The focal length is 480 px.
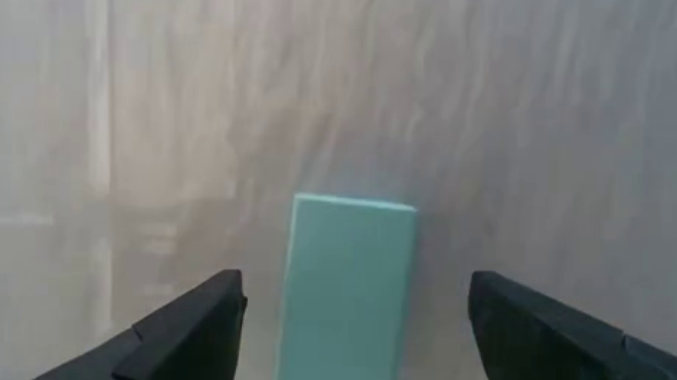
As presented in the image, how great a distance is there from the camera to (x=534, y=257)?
13.0cm

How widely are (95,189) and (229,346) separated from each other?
56 millimetres

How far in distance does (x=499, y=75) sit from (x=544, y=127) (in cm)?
1.8

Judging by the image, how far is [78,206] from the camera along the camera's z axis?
0.378 feet

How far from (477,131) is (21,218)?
11.8 cm

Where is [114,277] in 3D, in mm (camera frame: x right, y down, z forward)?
(-58, 23, 117)

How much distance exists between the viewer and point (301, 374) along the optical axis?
0.117 m

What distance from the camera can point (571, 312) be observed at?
8.3 centimetres

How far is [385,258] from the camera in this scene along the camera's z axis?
117 millimetres

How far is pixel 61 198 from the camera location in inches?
4.51

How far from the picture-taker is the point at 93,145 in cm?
11.5

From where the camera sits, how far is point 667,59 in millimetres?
131

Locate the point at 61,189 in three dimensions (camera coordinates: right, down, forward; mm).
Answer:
(-70, 0, 115)

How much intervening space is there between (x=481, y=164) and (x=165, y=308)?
0.280 feet

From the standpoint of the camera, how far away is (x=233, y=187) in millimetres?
120

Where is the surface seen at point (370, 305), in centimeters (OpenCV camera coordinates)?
(0.8, 2.8, 11.7)

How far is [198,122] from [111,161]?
24 millimetres
